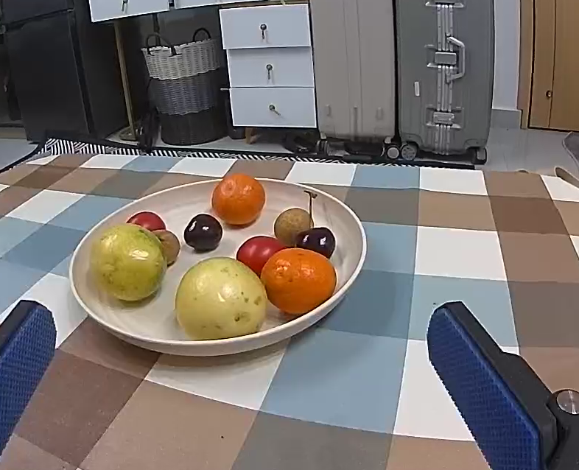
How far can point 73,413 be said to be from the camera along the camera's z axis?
0.666 feet

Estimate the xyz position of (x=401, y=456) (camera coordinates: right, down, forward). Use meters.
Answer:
(0.052, 0.100, 0.182)

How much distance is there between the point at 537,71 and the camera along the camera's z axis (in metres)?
1.719

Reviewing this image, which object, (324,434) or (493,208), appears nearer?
(324,434)

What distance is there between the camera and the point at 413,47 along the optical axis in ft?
4.592

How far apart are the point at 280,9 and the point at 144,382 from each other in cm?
152.1

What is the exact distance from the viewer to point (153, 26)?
6.638 ft

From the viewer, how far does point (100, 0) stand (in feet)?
5.174

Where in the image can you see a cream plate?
(103, 314)

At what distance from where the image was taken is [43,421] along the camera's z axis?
0.644 feet

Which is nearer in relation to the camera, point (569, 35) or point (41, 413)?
point (41, 413)

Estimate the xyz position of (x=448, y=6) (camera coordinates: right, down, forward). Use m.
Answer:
(0.542, -0.725, 1.279)

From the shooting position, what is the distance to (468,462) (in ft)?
0.568

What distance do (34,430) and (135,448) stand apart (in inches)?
2.26

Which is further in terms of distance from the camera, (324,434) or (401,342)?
(401,342)

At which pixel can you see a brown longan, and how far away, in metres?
(292, 225), 0.315 metres

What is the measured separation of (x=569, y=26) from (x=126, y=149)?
2061 mm

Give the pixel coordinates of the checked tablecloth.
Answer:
(479, 306)

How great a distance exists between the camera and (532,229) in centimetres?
33.0

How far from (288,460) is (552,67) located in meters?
2.084
